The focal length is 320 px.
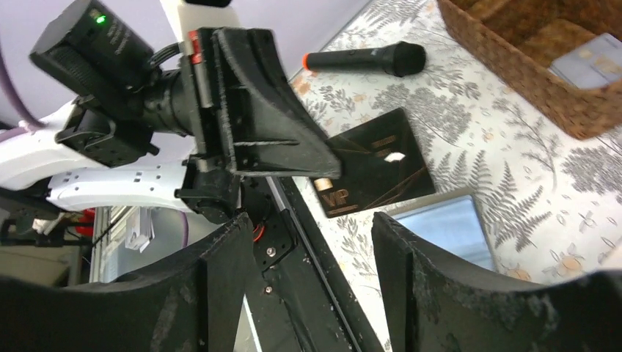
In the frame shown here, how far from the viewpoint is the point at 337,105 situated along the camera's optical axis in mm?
538

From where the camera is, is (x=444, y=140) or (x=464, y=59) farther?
(x=464, y=59)

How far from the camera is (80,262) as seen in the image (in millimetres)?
2420

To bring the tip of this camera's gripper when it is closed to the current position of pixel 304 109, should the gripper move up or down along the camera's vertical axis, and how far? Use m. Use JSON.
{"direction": "up", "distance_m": 0.067}

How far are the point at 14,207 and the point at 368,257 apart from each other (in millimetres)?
470

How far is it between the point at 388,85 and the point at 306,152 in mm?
329

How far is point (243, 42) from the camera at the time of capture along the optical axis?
8.33 inches

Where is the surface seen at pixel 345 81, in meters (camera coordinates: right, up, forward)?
(0.054, 0.172, 0.552)

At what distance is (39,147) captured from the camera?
32.5 centimetres

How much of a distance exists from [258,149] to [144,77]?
4.42 inches

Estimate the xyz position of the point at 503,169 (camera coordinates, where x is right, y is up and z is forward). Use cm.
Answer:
(20.8, 1.2, 34.5)

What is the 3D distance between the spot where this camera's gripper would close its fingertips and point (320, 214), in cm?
31.8

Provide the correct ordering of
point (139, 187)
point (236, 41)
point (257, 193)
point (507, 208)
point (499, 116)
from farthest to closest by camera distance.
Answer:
point (257, 193)
point (139, 187)
point (499, 116)
point (507, 208)
point (236, 41)

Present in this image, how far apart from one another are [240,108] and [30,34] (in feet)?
1.67

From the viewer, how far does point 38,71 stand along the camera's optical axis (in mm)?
528

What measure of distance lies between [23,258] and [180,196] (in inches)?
93.56

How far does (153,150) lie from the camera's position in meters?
0.32

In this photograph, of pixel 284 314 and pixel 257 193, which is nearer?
pixel 284 314

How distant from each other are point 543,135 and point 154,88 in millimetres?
384

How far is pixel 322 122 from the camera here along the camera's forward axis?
542 mm

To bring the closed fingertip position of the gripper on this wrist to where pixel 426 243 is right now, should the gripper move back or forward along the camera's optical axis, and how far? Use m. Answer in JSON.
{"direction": "back", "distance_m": 0.047}

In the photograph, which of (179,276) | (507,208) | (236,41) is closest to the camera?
(179,276)

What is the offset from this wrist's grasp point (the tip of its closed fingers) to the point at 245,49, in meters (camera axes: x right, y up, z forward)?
(-0.045, 0.106, 0.063)

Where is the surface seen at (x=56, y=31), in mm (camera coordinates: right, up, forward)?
(-180, 103, 219)

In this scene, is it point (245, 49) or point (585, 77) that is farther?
point (585, 77)

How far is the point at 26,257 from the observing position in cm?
204.1

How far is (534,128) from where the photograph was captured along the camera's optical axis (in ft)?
1.13
